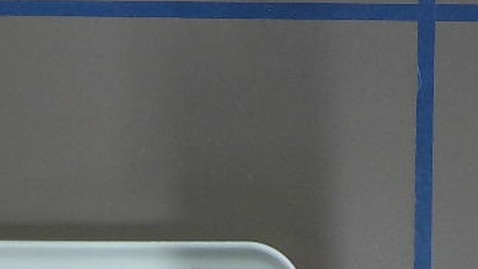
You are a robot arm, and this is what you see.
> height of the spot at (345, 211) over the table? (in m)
0.000
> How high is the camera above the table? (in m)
0.366
